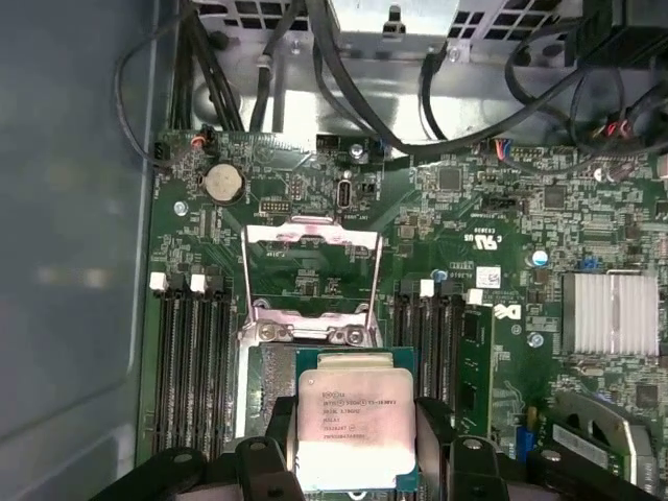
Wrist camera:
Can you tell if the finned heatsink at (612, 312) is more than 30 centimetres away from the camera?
no

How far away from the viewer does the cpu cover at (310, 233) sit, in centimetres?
22.3 centimetres

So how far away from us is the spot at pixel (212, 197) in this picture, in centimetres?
22.3 centimetres

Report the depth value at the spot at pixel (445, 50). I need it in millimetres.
236 millimetres

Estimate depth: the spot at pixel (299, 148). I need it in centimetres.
22.8 centimetres

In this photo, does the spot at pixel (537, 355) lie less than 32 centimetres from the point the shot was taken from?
yes

